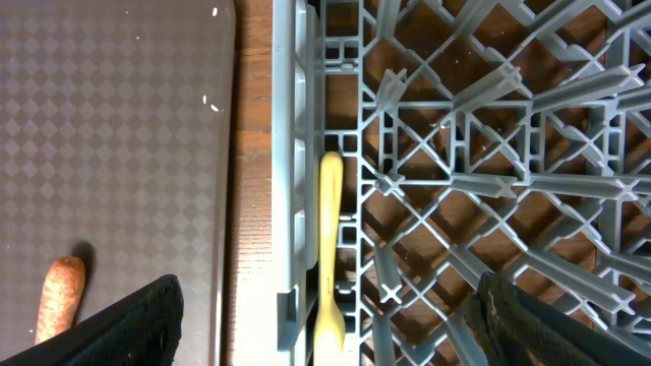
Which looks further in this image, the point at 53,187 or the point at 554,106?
the point at 53,187

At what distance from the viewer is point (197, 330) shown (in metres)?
0.274

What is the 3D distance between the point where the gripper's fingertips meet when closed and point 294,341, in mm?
92

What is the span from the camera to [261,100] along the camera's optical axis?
10.31 inches

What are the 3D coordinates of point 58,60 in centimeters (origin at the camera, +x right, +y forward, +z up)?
(-22.3, 27.6, 10.2)

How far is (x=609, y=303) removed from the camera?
15.5cm

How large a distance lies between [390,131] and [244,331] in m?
0.199

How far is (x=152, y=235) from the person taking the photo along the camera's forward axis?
274mm

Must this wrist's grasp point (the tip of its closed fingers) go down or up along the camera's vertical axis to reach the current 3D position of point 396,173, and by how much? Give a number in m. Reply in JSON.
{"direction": "up", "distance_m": 0.040}

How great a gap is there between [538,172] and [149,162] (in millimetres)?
296

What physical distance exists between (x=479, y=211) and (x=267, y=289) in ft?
0.578

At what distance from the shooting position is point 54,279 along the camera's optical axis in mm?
258

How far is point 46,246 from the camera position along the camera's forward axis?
0.933 ft

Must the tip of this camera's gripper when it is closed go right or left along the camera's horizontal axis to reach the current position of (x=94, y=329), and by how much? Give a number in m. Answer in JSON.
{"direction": "left", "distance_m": 0.044}

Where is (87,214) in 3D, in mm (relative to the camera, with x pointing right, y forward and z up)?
(-200, 279, -28)

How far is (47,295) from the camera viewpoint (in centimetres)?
25.8

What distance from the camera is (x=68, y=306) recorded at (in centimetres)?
26.4

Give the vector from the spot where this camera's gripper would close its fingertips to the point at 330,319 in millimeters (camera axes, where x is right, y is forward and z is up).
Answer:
(5, 131, -60)

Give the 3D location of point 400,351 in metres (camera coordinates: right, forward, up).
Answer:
(0.059, 0.250, -0.129)

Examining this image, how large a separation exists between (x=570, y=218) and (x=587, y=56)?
0.355 feet

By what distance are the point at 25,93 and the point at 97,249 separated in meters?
0.147

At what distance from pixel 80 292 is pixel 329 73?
0.888 ft

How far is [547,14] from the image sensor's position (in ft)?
0.681

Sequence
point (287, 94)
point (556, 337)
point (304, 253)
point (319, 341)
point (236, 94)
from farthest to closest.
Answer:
point (236, 94) → point (319, 341) → point (304, 253) → point (287, 94) → point (556, 337)

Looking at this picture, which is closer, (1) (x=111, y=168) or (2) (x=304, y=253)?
(2) (x=304, y=253)

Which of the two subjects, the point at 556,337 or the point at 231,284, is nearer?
the point at 556,337

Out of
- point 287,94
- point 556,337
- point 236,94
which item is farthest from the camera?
point 236,94
